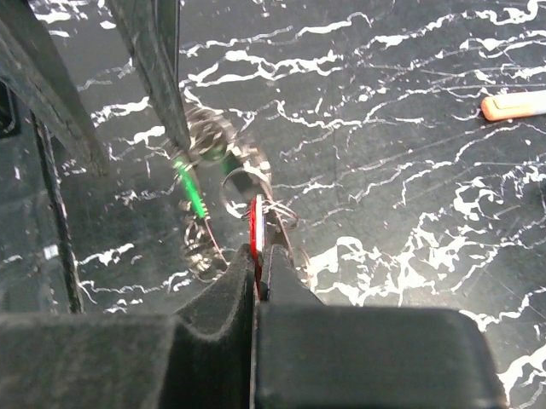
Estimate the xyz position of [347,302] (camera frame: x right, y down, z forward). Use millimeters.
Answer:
(57, 75, 282)

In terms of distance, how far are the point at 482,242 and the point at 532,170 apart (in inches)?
3.69

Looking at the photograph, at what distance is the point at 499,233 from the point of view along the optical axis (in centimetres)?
30.8

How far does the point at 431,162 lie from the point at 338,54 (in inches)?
5.63

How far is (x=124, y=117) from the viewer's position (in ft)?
1.100

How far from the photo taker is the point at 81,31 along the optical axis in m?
0.370

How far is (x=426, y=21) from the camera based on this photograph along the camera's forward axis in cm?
39.7

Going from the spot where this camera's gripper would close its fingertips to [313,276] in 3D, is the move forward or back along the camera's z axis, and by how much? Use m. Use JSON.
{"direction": "forward", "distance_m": 0.139}

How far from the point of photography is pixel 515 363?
10.62 inches

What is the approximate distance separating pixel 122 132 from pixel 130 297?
0.146m

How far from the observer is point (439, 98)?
359mm

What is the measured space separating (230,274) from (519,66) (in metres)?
0.419

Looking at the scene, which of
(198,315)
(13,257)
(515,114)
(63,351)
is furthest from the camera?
(515,114)

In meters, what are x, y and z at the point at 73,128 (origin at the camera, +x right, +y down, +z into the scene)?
(-0.066, -0.025, 0.124)

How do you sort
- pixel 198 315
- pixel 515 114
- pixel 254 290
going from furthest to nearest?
pixel 515 114
pixel 254 290
pixel 198 315

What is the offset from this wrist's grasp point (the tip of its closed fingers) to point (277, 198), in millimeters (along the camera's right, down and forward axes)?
(8, -24, 163)

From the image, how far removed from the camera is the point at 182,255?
0.953 feet

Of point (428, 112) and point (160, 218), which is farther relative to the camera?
point (428, 112)

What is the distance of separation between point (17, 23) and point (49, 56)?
0.63 inches

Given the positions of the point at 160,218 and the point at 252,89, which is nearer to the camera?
the point at 160,218

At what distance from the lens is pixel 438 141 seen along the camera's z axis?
0.340 metres

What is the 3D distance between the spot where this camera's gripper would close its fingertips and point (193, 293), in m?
0.150

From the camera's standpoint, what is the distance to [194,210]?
0.304 metres

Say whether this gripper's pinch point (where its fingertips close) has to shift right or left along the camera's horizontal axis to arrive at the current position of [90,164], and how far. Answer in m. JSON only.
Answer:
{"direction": "left", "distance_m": 0.060}

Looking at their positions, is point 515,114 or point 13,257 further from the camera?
point 515,114

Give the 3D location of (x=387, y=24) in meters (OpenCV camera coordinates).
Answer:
(0.123, -0.193, 0.392)

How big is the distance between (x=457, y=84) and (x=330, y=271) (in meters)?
0.235
